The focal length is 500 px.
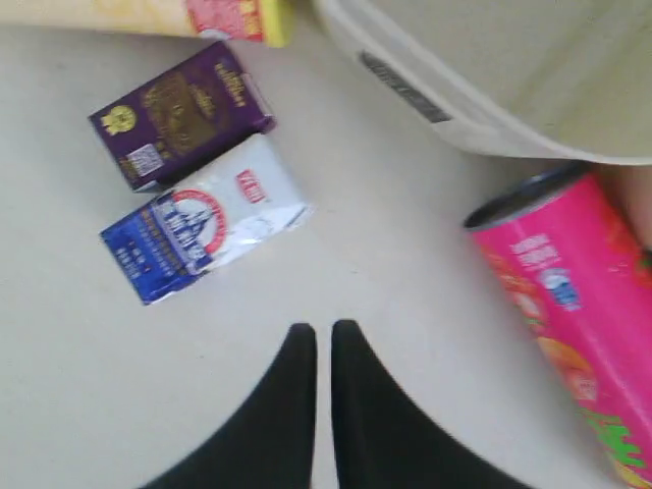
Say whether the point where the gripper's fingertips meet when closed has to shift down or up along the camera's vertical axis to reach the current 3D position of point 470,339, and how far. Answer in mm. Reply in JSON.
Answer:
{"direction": "down", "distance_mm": 37}

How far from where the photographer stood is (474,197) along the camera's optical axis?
0.971 ft

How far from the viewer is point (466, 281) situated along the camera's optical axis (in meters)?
0.298

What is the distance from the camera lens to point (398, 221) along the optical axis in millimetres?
299

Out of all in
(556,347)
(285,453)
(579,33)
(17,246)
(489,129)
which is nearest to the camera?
(285,453)

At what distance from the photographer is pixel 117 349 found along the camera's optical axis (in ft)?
1.021

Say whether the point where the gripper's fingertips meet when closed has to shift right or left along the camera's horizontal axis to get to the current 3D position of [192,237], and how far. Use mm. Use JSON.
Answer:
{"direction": "left", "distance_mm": 66}

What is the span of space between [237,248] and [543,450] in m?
0.217

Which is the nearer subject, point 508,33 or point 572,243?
point 572,243

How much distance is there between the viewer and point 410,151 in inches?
11.70

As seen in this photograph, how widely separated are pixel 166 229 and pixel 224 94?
0.078 meters

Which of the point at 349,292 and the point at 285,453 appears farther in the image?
the point at 349,292

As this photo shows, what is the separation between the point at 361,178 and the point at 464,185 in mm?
61

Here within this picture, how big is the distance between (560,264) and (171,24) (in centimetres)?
22.0

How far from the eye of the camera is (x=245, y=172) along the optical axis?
9.93 inches

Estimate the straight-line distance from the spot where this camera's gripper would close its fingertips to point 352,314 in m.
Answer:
0.185

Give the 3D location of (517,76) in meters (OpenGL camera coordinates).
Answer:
(0.109, 0.083, -0.286)

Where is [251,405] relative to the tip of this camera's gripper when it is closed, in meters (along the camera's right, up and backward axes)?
(-0.011, 0.003, 0.040)

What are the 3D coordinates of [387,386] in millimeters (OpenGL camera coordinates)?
(11, -28, -87)

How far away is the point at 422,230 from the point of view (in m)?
0.298

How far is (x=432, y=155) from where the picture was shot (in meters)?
0.297

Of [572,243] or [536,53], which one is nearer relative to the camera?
[572,243]

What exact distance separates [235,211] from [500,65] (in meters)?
0.170

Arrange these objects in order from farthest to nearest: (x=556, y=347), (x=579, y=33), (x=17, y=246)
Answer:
(x=17, y=246), (x=579, y=33), (x=556, y=347)

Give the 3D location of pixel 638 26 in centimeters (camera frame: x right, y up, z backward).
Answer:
(17.3, 10.8, -27.8)

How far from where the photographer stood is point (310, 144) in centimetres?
30.0

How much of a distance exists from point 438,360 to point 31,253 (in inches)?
10.07
